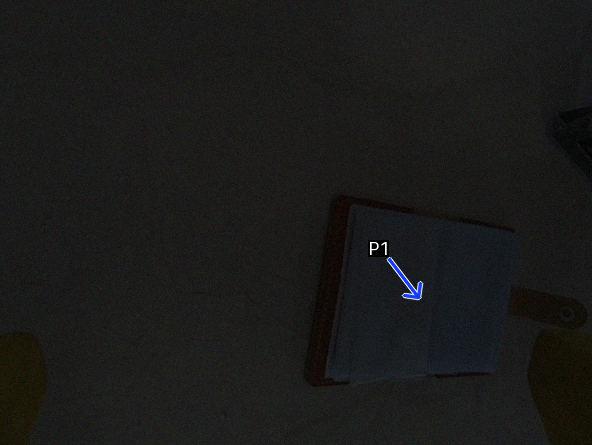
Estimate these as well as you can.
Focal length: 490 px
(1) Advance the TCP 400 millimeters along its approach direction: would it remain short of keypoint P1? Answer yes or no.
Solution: No
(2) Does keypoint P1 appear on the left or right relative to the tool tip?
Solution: Right
